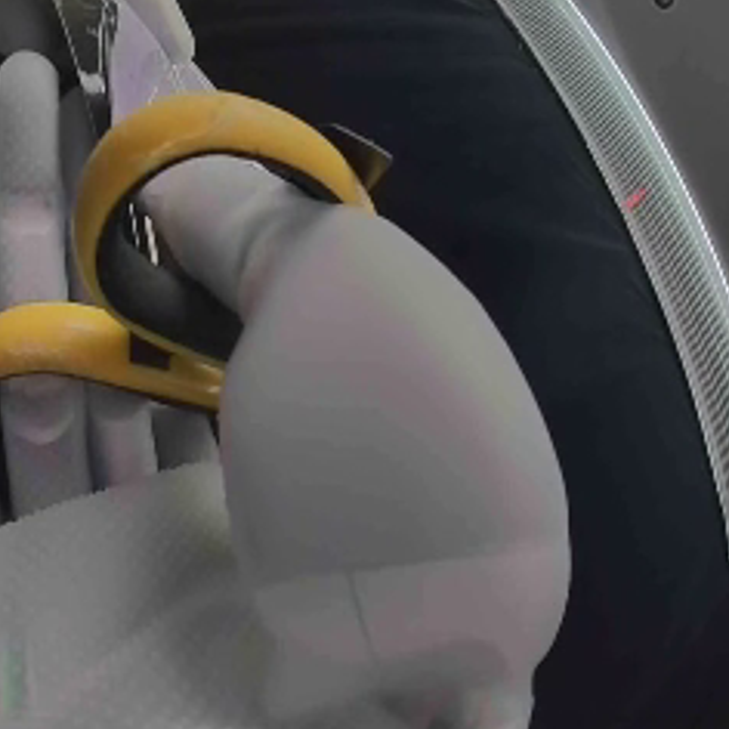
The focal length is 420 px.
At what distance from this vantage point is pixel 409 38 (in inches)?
43.90

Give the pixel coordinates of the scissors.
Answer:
[109,183]

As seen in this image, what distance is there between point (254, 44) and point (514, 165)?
2.526 feet

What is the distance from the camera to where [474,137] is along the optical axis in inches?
43.45

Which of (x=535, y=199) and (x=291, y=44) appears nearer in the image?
(x=291, y=44)

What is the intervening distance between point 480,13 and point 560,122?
42.9 centimetres

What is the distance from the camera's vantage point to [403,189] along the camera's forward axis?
0.964 meters

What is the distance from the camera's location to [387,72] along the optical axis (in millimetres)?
1041

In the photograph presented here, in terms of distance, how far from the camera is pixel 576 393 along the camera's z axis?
3.363 feet

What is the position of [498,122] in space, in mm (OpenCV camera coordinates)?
(433, -553, 1163)

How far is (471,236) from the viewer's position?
39.77 inches

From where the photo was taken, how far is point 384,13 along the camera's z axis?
3.635 ft

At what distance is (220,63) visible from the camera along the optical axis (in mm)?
841

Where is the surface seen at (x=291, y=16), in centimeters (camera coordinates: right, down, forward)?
(-16.0, -75.9, 96.4)

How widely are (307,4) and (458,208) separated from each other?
63.1cm

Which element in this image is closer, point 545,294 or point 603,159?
point 545,294

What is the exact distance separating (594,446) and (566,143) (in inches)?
30.29
